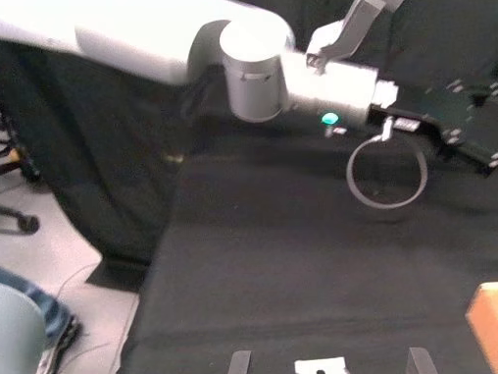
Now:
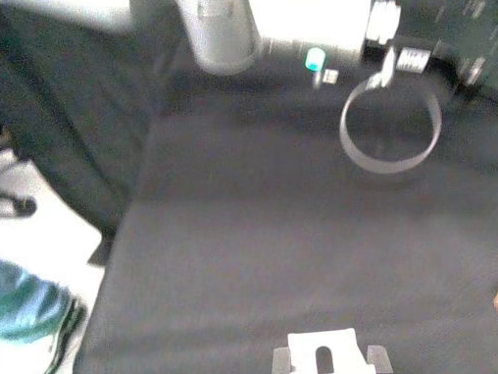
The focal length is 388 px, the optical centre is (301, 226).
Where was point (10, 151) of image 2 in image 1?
[19, 172]
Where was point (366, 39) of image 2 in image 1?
[371, 104]
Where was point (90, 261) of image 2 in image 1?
[89, 281]
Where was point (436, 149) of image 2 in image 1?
[422, 194]
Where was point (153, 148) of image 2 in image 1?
[186, 180]
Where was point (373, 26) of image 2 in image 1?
[376, 98]
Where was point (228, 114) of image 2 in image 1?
[249, 155]
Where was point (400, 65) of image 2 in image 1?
[397, 125]
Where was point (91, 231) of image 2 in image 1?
[91, 252]
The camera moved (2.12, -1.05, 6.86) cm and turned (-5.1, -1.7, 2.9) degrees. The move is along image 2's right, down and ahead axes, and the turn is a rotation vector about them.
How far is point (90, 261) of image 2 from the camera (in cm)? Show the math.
In image 1: (89, 281)
Lens distortion: small
Without the rotation = (89, 281) rotated by (5.1, 1.7, -2.9) degrees = (108, 256)
Shift in x = 108 - 90 = 18 px
Pixels from centre = 108 - 301 = -193 px
Depth = (focal length · move right - pixels from centre · move ahead) / shift = (388 · 2.12 - (-193) · 6.86) / 18 = (822.56 - (-1323.98)) / 18 = 2146.54 / 18 = 119.3 cm
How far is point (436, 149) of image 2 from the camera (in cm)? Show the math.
In image 1: (422, 194)
Lens distortion: small
Without the rotation = (422, 194) rotated by (5.1, 1.7, -2.9) degrees = (434, 152)
Shift in y = 152 - 149 = 3 px, too small to triangulate
Estimated depth ≈ 37.8 cm
